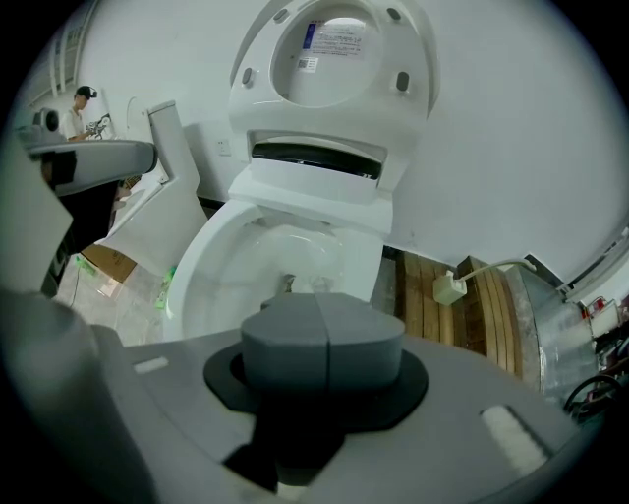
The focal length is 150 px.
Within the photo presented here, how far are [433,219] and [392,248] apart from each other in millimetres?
248

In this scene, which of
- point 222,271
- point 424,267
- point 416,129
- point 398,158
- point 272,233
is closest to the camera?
point 416,129

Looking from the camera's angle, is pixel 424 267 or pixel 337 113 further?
pixel 424 267

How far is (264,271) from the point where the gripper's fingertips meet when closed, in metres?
0.377

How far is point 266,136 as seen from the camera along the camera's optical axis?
284 millimetres

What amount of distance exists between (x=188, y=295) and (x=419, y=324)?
71.1cm

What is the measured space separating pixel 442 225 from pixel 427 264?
0.216 meters

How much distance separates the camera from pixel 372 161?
0.264m

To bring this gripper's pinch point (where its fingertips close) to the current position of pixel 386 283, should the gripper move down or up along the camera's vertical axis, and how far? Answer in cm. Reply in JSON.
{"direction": "down", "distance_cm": 11.8}

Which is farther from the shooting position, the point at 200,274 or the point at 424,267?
the point at 424,267

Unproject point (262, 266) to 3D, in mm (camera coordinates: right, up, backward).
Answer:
(-169, -53, -443)

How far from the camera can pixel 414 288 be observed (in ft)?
1.852

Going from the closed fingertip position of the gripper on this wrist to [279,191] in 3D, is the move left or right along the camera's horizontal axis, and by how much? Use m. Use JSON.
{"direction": "left", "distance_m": 0.081}

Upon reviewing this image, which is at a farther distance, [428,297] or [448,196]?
[428,297]

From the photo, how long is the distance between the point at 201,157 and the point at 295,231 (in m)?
0.738

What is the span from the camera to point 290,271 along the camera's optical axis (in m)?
0.490

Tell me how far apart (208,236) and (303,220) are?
24.2cm

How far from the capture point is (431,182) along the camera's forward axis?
16.43 inches

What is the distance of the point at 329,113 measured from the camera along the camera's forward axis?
20.3cm

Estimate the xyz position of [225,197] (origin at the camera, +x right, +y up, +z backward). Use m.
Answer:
(-0.573, 0.325, -0.811)

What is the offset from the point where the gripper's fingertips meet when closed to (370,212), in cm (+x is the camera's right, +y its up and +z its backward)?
(11.9, 13.2, -19.3)

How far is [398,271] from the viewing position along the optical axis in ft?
2.258

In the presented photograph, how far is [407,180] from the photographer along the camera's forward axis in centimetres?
44.8

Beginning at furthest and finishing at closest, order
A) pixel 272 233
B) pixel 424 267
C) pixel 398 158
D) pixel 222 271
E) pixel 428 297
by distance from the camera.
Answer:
pixel 424 267
pixel 428 297
pixel 272 233
pixel 222 271
pixel 398 158

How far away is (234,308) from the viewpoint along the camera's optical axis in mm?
348

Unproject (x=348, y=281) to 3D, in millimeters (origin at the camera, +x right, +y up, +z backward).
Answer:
(55, -56, -256)

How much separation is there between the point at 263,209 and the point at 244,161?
13.5 cm
